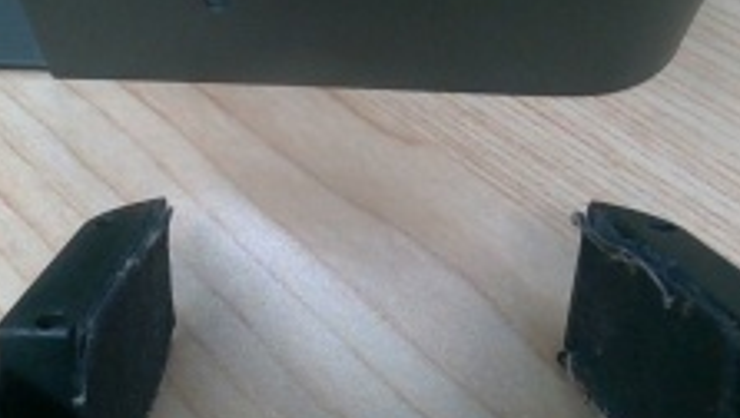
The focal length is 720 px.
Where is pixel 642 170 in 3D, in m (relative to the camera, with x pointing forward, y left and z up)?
(0.128, -0.046, 0.006)

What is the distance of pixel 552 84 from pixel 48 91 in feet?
0.299

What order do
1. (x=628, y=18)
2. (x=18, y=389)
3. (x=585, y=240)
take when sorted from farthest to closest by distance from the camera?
(x=628, y=18)
(x=585, y=240)
(x=18, y=389)

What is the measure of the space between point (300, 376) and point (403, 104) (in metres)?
0.054

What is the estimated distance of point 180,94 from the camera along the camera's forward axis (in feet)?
0.423

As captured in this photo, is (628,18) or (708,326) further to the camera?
(628,18)

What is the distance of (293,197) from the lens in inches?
4.71

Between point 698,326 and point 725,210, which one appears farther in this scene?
point 725,210

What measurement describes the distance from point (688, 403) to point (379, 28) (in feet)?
0.243

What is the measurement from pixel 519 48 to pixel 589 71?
15mm

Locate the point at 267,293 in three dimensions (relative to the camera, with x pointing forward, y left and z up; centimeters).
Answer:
(11.0, 1.6, -1.3)

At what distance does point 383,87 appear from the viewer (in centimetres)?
13.2

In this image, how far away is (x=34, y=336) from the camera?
5.9 centimetres

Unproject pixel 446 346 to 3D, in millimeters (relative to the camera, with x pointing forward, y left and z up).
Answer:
(109, -11, -21)

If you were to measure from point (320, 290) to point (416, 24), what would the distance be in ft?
0.150

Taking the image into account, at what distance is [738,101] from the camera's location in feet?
0.452

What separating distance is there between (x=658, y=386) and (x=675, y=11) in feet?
0.233

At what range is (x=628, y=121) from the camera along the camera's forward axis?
13.4 cm

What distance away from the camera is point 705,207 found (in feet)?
0.410

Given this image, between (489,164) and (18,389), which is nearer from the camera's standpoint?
(18,389)

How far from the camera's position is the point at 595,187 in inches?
4.94

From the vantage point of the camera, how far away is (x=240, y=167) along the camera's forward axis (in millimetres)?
122

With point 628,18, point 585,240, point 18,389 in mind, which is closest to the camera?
point 18,389
